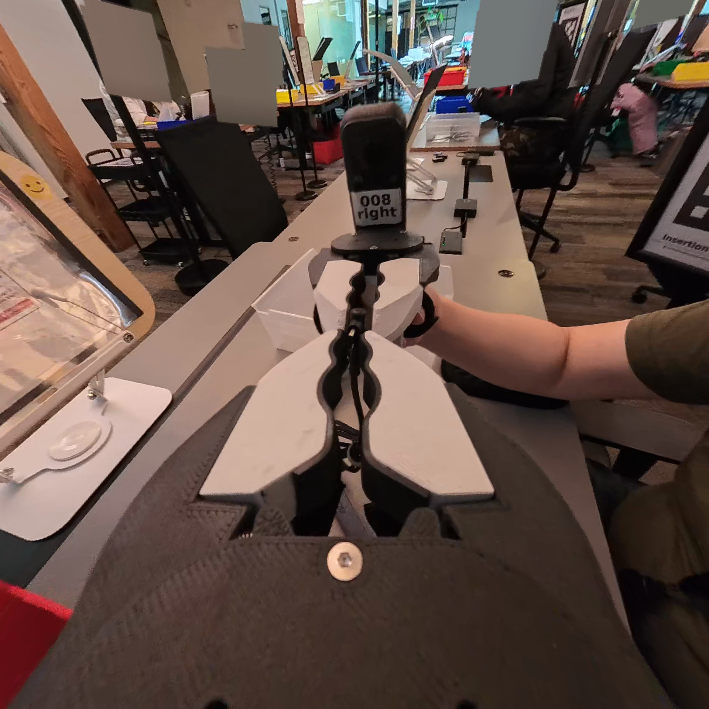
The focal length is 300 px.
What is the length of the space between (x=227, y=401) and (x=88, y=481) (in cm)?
19.0

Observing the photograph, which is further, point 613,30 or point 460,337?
point 613,30

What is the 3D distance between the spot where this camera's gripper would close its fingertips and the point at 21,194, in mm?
425

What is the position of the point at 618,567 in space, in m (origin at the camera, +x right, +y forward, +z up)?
(0.321, 0.361, -0.259)

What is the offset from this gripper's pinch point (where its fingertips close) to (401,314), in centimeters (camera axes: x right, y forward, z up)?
(2.6, 1.6, 1.2)

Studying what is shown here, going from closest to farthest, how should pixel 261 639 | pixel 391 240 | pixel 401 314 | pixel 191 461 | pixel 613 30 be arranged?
pixel 261 639 < pixel 191 461 < pixel 401 314 < pixel 391 240 < pixel 613 30

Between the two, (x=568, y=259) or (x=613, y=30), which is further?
(x=568, y=259)

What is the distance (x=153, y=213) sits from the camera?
6.695 ft

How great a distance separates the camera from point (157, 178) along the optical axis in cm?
165.8

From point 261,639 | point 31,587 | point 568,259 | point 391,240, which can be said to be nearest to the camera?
point 261,639

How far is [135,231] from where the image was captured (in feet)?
9.55

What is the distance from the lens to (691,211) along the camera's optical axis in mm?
566

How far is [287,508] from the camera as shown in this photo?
0.07 meters

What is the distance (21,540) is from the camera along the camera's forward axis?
343mm

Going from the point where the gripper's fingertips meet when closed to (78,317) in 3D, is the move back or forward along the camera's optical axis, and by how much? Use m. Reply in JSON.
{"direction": "forward", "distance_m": 0.202}

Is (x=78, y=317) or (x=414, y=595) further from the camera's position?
(x=78, y=317)

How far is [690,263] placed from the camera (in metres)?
0.60

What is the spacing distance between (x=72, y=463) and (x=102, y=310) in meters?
0.21

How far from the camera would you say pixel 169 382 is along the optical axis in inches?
19.93

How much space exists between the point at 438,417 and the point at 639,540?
0.46 m

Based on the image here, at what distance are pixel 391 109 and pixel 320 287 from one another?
0.12m

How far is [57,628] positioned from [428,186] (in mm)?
1361

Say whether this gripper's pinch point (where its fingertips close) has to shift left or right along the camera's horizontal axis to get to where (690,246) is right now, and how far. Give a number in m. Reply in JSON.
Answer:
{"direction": "right", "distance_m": 0.664}

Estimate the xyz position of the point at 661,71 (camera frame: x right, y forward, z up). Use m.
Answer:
(3.258, 3.152, 2.996)

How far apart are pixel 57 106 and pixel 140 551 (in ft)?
18.40

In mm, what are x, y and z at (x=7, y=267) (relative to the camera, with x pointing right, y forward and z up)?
(-352, 302, 88)

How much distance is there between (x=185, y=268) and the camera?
212.7 centimetres
